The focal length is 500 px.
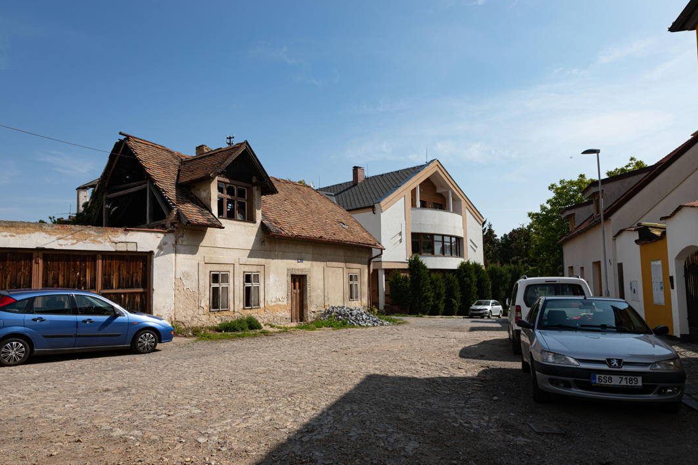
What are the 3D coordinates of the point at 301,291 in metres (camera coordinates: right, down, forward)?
(-2.07, 2.59, 21.93)

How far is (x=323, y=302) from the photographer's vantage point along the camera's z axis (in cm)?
2280

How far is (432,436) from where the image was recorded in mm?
5415

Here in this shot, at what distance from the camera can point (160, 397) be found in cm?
710

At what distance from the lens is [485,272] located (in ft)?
127

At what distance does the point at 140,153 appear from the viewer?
18022mm

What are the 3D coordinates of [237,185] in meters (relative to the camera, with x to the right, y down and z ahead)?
(-4.31, -1.82, 19.47)

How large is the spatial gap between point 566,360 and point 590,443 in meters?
1.19

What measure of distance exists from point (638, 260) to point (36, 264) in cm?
1789

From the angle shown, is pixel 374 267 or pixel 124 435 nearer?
pixel 124 435

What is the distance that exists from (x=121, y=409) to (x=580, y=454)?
541cm

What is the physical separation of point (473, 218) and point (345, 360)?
3348 cm

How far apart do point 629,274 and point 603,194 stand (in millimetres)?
8907

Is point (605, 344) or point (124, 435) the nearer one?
point (124, 435)

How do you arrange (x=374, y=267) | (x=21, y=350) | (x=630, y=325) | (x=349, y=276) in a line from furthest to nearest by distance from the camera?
(x=374, y=267), (x=349, y=276), (x=21, y=350), (x=630, y=325)

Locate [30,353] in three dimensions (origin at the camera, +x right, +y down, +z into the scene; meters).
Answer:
(-6.61, 2.51, 10.35)

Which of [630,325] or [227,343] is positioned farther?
[227,343]

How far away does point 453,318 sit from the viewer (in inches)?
1192

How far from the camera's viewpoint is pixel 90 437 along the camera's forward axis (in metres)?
5.23

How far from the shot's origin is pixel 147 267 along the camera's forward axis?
15774mm

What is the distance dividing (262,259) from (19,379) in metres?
11.5

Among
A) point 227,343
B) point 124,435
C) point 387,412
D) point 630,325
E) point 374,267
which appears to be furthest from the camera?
point 374,267

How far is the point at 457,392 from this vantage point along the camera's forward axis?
7.64 meters
